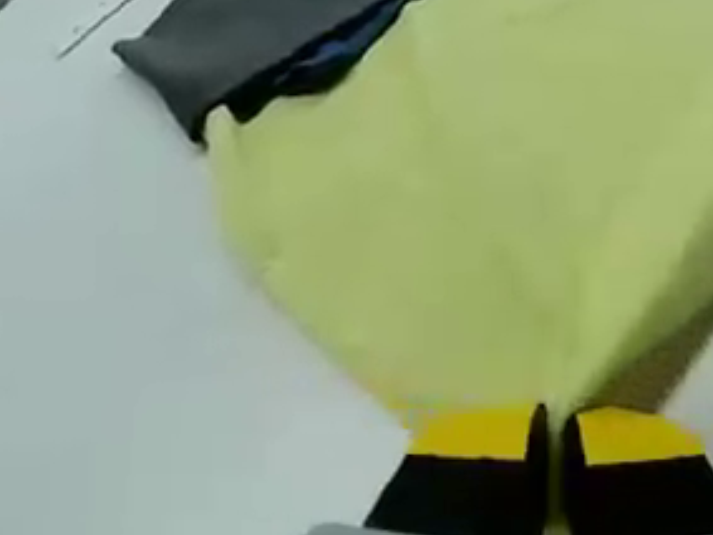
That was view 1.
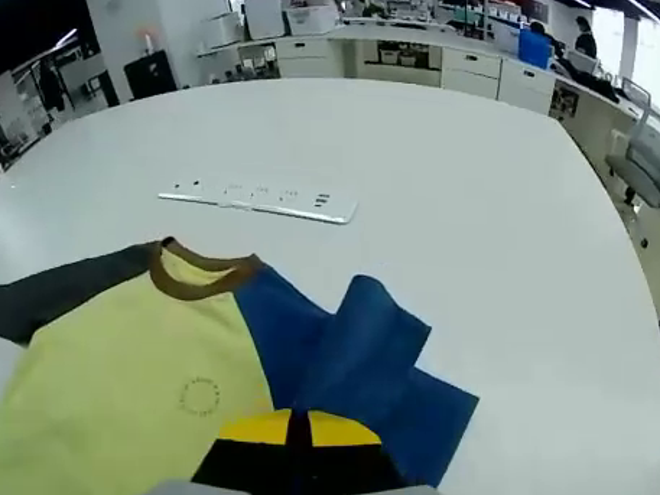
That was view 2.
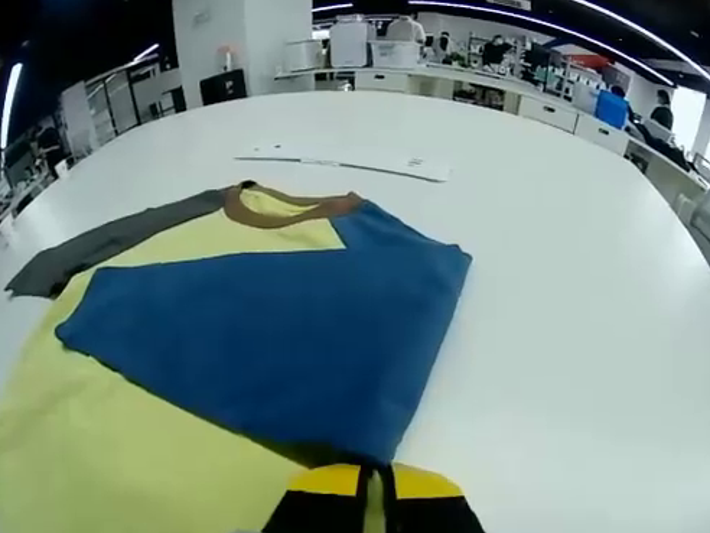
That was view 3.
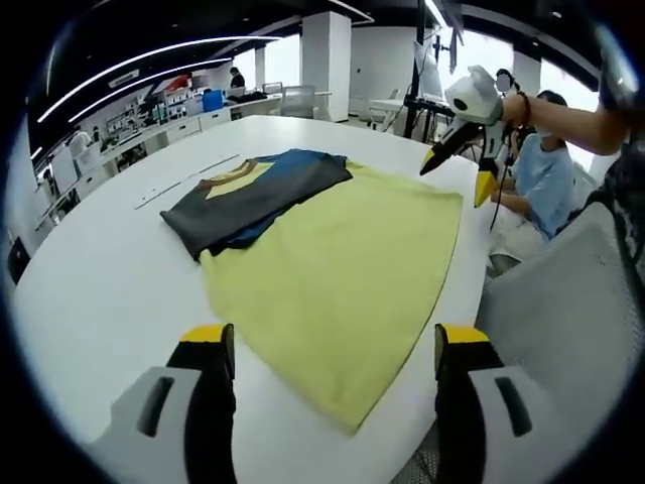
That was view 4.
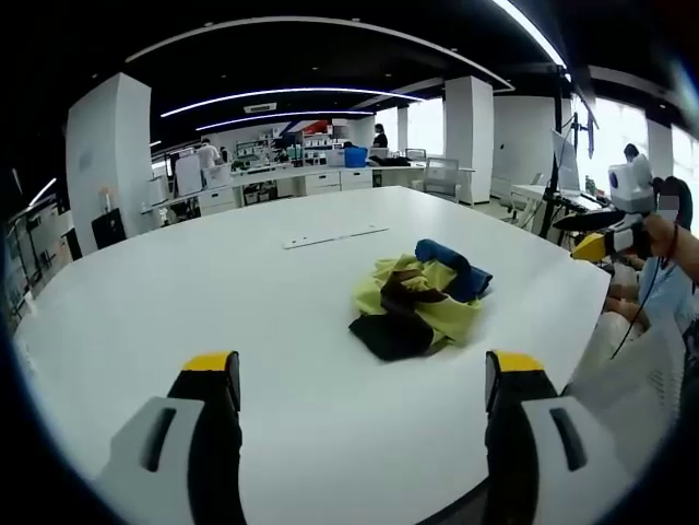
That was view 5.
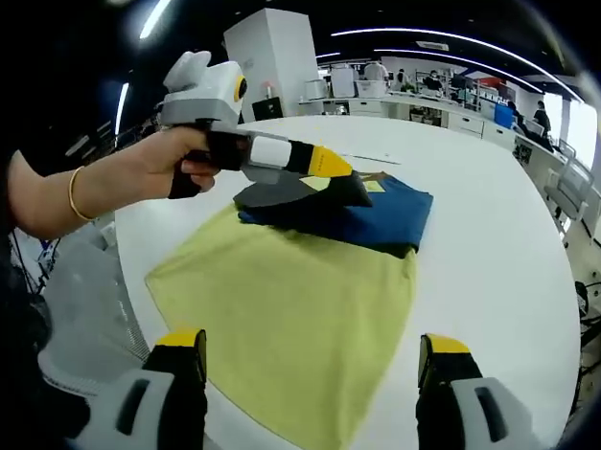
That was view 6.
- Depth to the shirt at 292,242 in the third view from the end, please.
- 24 cm.
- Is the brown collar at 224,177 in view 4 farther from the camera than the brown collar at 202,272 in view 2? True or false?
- True.
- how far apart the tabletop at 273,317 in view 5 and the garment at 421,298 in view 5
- 22 cm.
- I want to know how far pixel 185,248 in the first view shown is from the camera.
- 20 cm.
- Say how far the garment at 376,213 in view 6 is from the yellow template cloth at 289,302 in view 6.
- 18 cm.
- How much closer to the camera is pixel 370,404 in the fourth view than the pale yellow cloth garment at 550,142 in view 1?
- 5 cm.
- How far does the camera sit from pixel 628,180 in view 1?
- 14 cm.
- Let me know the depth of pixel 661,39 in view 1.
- 17 cm.
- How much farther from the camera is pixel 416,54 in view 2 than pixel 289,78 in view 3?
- 141 cm.
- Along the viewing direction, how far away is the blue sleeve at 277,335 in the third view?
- 15 cm.
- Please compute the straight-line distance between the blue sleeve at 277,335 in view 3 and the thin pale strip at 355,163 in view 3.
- 26 cm.
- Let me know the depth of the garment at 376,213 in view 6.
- 29 cm.
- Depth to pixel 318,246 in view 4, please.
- 24 cm.
